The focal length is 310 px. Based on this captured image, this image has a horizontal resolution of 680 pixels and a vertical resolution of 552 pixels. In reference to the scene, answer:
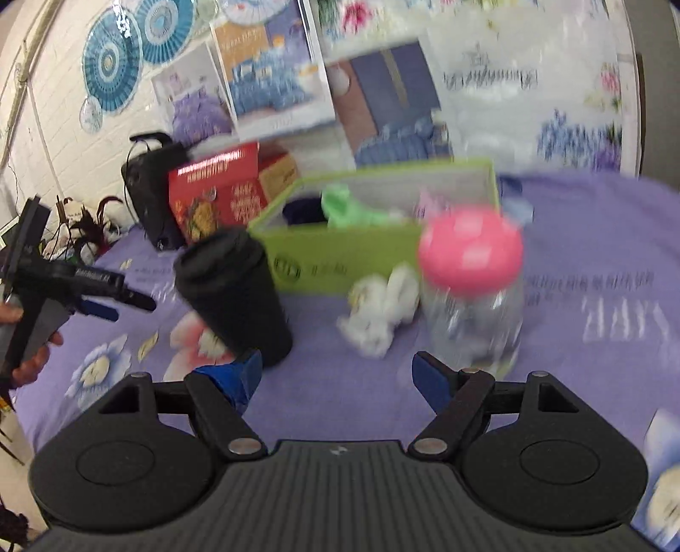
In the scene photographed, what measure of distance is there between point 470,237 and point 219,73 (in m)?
0.578

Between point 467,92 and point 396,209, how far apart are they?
219 mm

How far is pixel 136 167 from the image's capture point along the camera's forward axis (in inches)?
20.49

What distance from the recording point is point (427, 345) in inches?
10.53

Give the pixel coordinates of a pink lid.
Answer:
(472, 289)

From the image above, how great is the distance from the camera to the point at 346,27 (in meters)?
0.384

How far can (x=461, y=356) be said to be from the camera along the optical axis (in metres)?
0.191

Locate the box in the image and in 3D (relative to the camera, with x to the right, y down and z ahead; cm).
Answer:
(353, 259), at (1.3, -1.7, 30.9)

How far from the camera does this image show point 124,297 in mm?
254

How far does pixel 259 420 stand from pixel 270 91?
50.9cm

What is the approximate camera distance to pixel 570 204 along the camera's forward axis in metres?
0.352

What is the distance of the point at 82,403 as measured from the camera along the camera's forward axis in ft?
0.916

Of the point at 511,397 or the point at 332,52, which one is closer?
the point at 511,397

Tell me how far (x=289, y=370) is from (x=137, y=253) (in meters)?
0.607

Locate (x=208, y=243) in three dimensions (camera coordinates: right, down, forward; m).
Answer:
(-0.117, -0.029, 0.264)

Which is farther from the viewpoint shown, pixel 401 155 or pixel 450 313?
pixel 401 155

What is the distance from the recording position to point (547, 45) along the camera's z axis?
0.289 metres

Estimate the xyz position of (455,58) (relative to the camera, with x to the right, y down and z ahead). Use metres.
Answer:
(0.169, -0.320, 0.361)

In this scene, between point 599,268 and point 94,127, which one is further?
point 94,127
